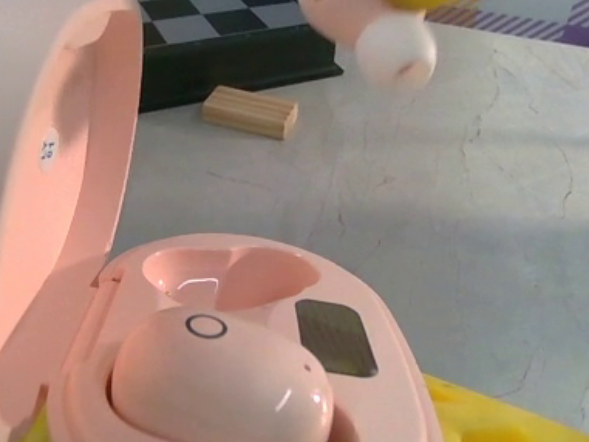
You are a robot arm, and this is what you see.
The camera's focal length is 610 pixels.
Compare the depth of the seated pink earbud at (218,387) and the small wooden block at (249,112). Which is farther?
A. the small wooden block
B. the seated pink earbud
A
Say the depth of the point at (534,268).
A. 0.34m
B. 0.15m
A
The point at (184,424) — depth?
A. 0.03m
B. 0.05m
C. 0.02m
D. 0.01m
B
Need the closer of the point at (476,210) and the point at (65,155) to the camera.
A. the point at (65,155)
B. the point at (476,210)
A
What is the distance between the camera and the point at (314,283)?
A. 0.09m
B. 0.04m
A
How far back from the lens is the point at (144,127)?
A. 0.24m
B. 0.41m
B
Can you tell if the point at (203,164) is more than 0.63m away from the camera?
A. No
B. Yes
A
